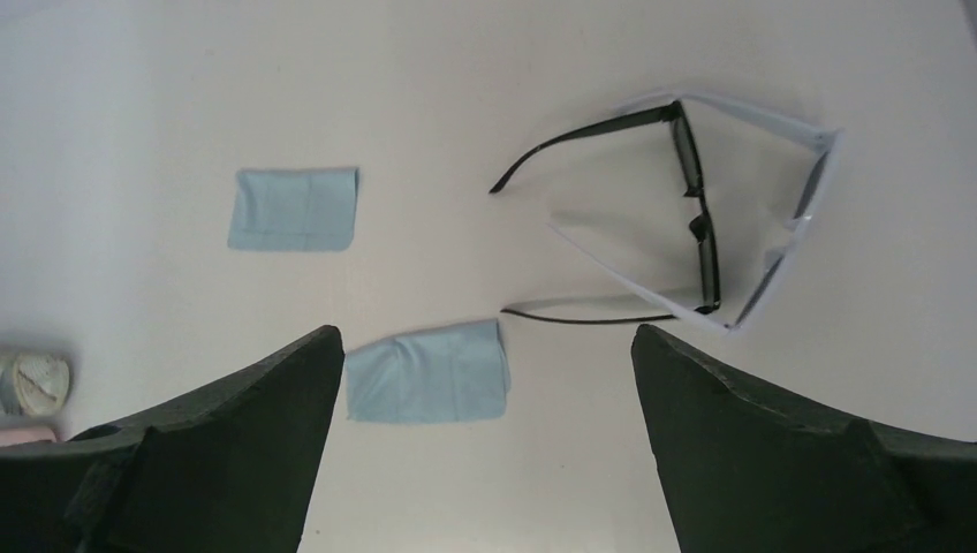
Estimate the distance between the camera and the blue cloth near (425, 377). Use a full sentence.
By my estimate, the blue cloth near (425, 377) is 15.2 inches from the camera.
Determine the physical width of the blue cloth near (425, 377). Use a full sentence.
The blue cloth near (425, 377) is approximately 2.8 inches in width.
